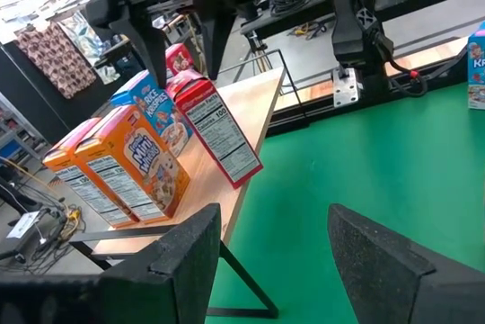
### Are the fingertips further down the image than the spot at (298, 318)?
No.

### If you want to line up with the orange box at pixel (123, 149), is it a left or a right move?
The answer is left.

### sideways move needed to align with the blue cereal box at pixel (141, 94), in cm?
About 16.5cm left, I think.

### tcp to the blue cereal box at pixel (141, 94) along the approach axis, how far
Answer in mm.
Estimated 327mm.

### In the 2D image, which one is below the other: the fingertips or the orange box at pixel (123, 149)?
The fingertips appear below the orange box at pixel (123, 149) in the 2D image.

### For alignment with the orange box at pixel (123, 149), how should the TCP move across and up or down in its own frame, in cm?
Move the gripper 14.0cm left and 3.2cm down.

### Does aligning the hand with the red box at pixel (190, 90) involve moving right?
No

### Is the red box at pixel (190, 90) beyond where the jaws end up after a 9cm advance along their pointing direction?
Yes

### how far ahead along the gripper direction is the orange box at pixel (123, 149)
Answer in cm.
18.9cm along the approach axis.

